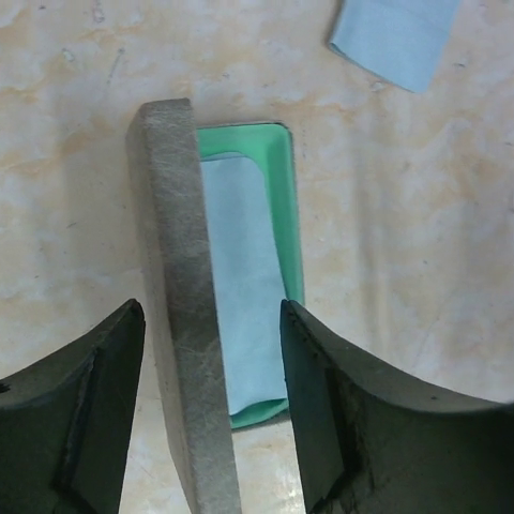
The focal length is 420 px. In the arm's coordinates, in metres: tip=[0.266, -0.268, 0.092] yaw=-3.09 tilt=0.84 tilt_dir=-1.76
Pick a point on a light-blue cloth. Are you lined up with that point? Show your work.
Light-blue cloth: at (395, 38)
Spot straight below the gripper: (212, 311)
Gap right in the image ≈ 0.124 m
Gap up in the image ≈ 0.137 m
Image right, in the arm's axes = (cos(yaw), sin(yaw)) = (cos(-3.09), sin(-3.09)) = (-0.999, -0.052)
Image up, in the arm's axes = (-sin(yaw), cos(yaw)) = (0.052, -0.999)
Move = gap right × image right + gap up × image up = 0.124 × (-0.999, -0.052) + 0.137 × (0.052, -0.999) = (-0.117, -0.143) m
Goal = tip + move = (0.266, -0.268) + (-0.117, -0.143) = (0.149, -0.411) m
Length of the move = √((-0.117)² + (-0.143)²) = 0.185 m
Lined up (within 0.02 m)? 0.185 ≥ 0.02, so no
